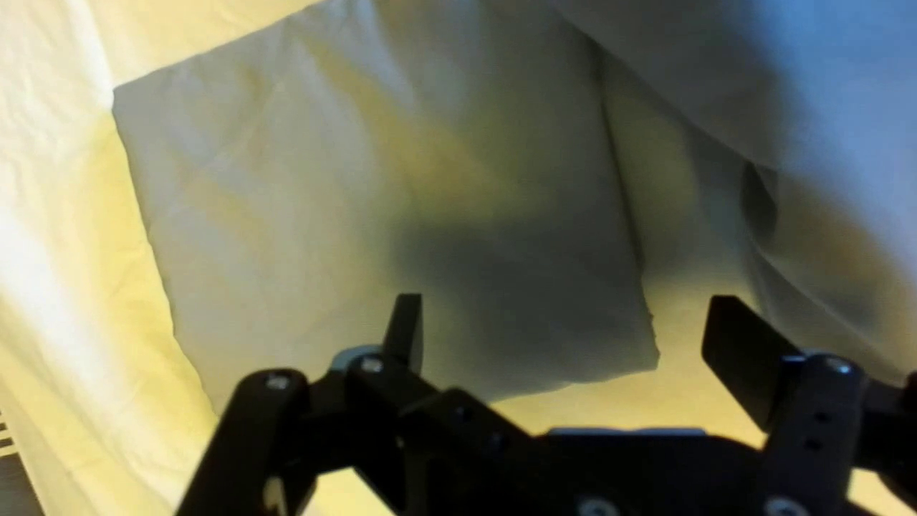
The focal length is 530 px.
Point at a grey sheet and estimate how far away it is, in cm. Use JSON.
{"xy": [370, 151], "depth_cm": 23.3}
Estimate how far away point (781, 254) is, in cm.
16.1
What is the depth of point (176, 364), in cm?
26.4
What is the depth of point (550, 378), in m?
0.230
